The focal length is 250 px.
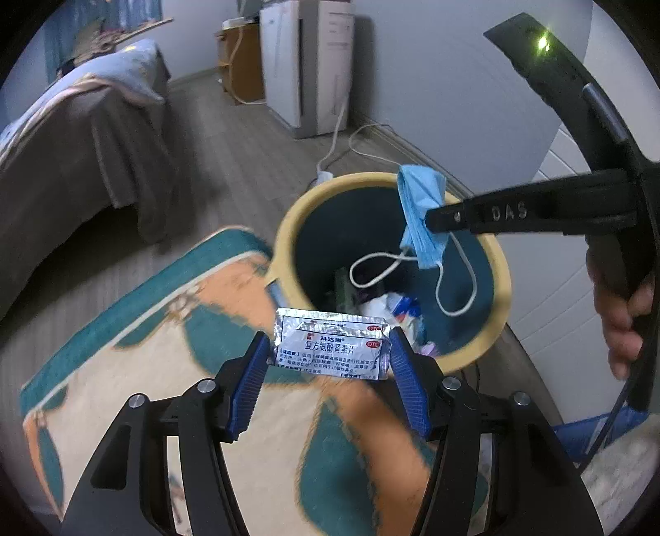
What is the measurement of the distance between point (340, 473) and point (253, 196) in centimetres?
68.6

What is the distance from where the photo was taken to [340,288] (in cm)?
40.4

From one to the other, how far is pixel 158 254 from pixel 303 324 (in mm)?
624

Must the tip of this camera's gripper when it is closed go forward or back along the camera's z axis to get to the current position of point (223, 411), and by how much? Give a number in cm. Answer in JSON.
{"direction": "back", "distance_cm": 6.5}

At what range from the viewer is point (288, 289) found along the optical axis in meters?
0.214

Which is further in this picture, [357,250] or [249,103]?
[249,103]

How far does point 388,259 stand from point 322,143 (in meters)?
0.644

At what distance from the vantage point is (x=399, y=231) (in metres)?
0.374

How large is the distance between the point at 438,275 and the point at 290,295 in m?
0.260

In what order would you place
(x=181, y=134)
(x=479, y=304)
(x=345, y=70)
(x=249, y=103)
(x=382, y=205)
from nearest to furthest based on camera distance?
(x=479, y=304)
(x=382, y=205)
(x=345, y=70)
(x=181, y=134)
(x=249, y=103)

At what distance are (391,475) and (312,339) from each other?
0.148 m

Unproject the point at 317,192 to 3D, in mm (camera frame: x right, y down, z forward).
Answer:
(-16, -94, 289)

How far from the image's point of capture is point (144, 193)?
493 millimetres

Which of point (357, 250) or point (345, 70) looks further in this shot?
point (345, 70)

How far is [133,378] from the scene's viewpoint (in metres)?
0.184

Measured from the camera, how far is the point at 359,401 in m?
0.189

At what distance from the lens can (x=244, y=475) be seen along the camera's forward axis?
15.1 centimetres

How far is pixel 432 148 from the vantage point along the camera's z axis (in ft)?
2.205

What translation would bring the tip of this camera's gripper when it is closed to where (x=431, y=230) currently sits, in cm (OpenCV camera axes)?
(7.4, -6.6, 4.4)

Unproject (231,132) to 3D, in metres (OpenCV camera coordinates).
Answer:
(-0.437, -0.617, 0.933)

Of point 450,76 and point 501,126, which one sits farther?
point 450,76

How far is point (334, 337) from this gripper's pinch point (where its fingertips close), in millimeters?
16

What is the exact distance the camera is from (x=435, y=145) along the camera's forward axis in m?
0.655

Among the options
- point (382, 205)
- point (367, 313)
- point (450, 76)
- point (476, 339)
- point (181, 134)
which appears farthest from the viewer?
point (181, 134)

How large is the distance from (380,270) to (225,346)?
0.311 meters

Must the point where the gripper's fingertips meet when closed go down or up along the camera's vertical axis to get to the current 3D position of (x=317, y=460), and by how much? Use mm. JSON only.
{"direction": "down", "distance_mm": 113}

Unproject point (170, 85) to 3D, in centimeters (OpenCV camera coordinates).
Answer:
(-176.1, -206.9, 179.7)
